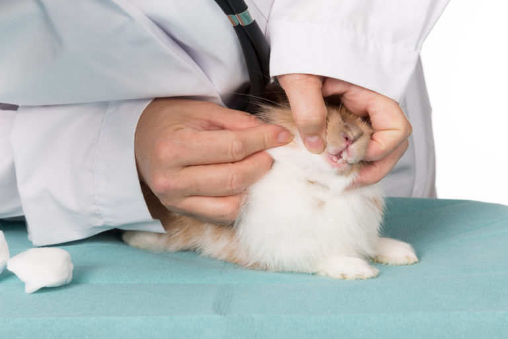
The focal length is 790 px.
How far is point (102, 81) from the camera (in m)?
0.632
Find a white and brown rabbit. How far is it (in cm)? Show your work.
Pixel: (296, 210)
Edge pixels: (129, 243), (381, 192)
Span in pixels = √((381 - 129)² + (243 - 192)²) = 257 px
Actual span ≈ 20.1 cm
Distance = focal length × actual span / span in pixels = 790 × 20.1 / 257 = 61.8 cm
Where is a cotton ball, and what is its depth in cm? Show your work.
Pixel: (42, 268)
Edge pixels: (7, 268), (73, 267)
Span in pixels = √((73 - 7)² + (268 - 267)²) = 66 px
Actual span ≈ 4.8 cm
Distance = focal length × actual span / span in pixels = 790 × 4.8 / 66 = 57.5 cm
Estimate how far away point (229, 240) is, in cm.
65.0
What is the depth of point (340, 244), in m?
0.627
